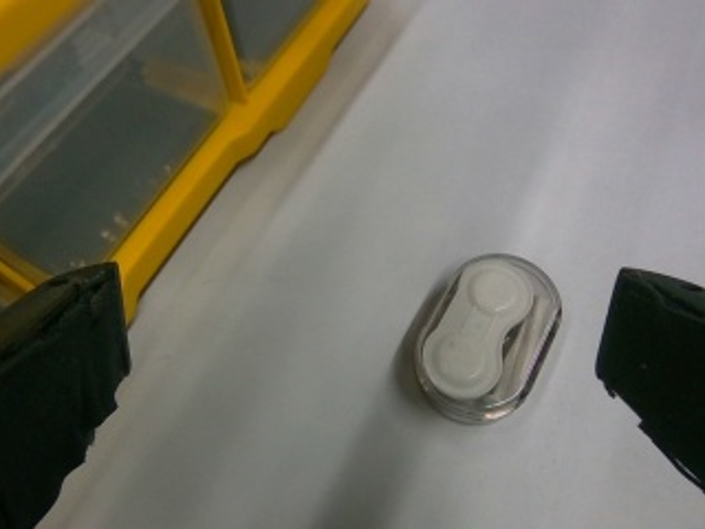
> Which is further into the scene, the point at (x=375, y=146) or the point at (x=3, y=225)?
The point at (x=375, y=146)
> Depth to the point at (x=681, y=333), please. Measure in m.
Around 0.075m
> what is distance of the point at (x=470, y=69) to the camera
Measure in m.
Around 0.262m
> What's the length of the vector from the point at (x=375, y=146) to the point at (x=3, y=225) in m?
Around 0.162m
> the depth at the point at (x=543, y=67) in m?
Around 0.260m
